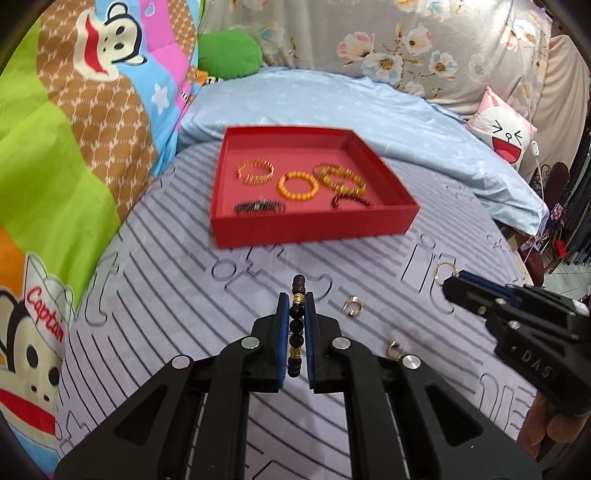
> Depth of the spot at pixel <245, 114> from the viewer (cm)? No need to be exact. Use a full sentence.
The spot at pixel <245, 114> sits 43 cm from the camera.
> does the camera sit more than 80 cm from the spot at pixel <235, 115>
No
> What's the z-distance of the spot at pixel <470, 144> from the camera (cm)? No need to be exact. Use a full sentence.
In camera coordinates, the spot at pixel <470, 144> has a depth of 63 cm.
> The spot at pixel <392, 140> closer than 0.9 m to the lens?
Yes
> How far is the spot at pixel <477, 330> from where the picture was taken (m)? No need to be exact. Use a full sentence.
Looking through the camera, the spot at pixel <477, 330> is about 0.19 m away.
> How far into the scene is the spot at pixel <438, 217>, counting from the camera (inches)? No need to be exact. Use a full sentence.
The spot at pixel <438, 217> has a depth from the camera of 13 in.
